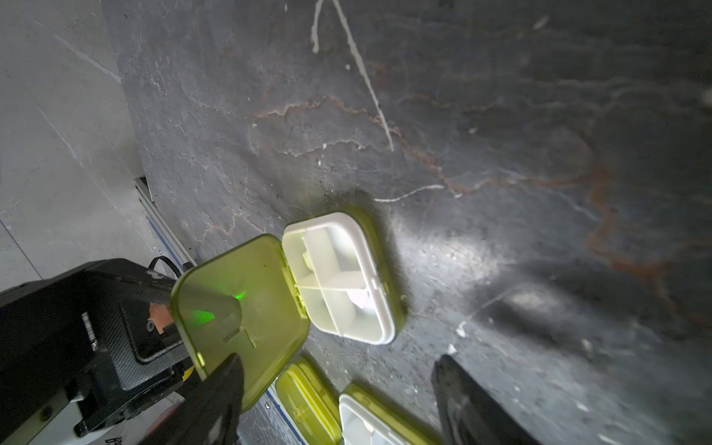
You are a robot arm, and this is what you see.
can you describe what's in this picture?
a small green case with a divided white inside lies open on a dark grey veined surface, with similar green cases and some black equipment nearby.

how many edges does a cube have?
twelve edges

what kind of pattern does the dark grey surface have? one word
marble

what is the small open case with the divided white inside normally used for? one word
storage

Is the point at (491, 370) located more distant from the camera compared to the point at (612, 238)?
yes

Quick one: depth of the point at pixel (339, 277)?
13.2cm

